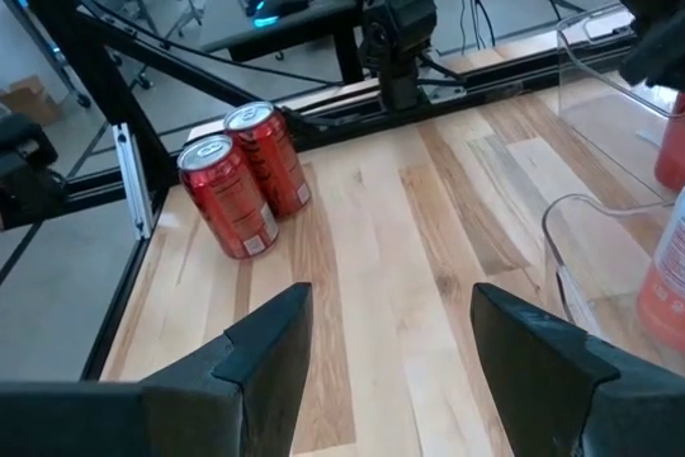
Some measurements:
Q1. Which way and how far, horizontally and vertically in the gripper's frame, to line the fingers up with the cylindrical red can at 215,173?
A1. 13.6 cm left, 2.6 cm down

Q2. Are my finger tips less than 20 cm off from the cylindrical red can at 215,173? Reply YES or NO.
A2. NO

